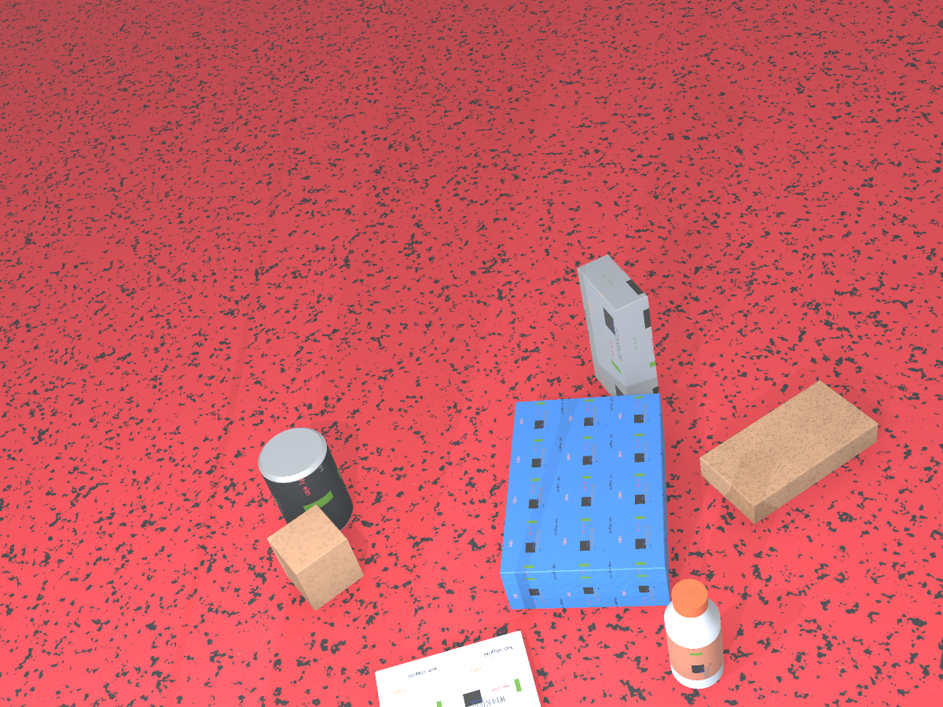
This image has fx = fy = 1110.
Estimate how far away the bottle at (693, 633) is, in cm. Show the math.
Real size ~ 4.6 cm
Opposite edges: (666, 637), (721, 630)
Size in the image = sqrt((721 - 666)**2 + (637 - 630)**2) = 55 px
Depth = focal length * real size / size in the image = 1110 * 4.6 / 55 = 92.8 cm
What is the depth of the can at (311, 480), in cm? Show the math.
Real size ~ 7.2 cm
Opposite edges: (275, 499), (337, 468)
Size in the image = sqrt((337 - 275)**2 + (499 - 468)**2) = 69 px
Depth = focal length * real size / size in the image = 1110 * 7.2 / 69 = 115.8 cm
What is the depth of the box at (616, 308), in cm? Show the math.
Real size ~ 15.4 cm
Opposite edges: (607, 254), (631, 394)
Size in the image = sqrt((631 - 607)**2 + (394 - 254)**2) = 142 px
Depth = focal length * real size / size in the image = 1110 * 15.4 / 142 = 120.4 cm
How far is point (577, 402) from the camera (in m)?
1.19
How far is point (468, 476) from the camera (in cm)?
122.5
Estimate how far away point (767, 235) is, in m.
1.41
